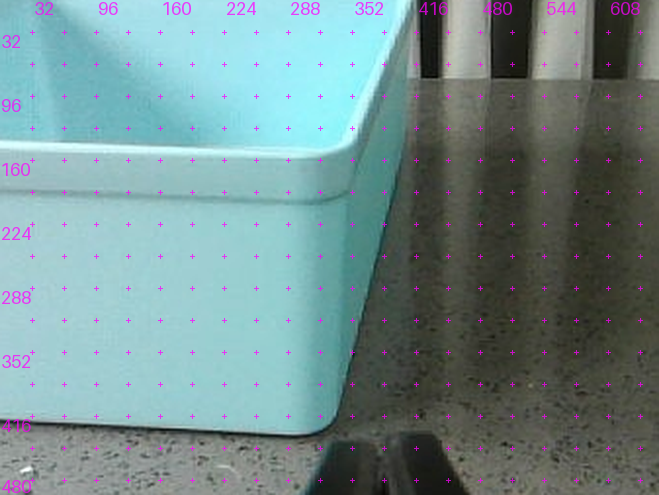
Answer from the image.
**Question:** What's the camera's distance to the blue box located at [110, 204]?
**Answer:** 10.8 inches

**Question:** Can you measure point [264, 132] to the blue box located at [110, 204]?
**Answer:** 12.7 inches

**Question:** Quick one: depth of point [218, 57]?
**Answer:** 22.8 inches

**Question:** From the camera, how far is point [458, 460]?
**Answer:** 12.0 inches

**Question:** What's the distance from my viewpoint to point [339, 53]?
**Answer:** 21.9 inches

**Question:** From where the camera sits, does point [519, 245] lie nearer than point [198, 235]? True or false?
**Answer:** False

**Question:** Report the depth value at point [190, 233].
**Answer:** 11.0 inches

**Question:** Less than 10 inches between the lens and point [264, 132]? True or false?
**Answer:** False

